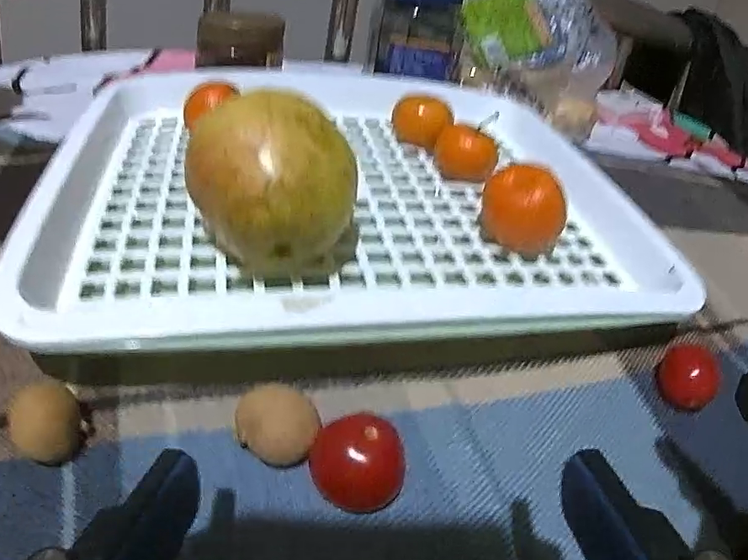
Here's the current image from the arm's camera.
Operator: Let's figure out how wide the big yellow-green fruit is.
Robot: 6.2 centimetres
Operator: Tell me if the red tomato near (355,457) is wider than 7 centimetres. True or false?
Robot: false
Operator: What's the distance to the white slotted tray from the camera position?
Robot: 20.4 centimetres
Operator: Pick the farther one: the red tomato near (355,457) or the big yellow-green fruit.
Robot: the big yellow-green fruit
